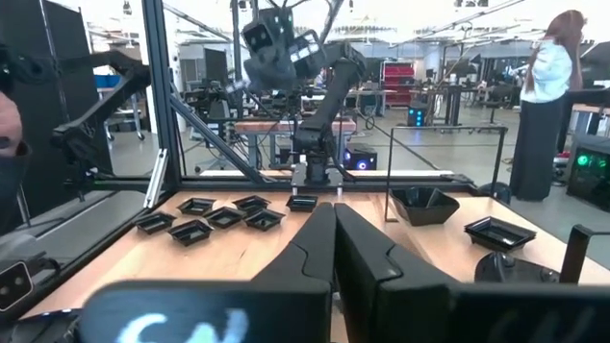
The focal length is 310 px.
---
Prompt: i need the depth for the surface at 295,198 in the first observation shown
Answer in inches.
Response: 26.1 inches

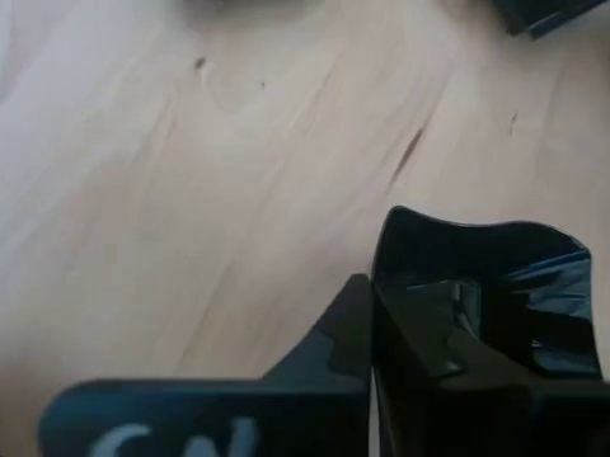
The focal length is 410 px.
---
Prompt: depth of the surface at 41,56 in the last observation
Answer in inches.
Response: 5.5 inches

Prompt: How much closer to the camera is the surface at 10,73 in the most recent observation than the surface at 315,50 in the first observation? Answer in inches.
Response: 15.1 inches

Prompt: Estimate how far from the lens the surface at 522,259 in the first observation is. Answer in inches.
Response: 14.8 inches

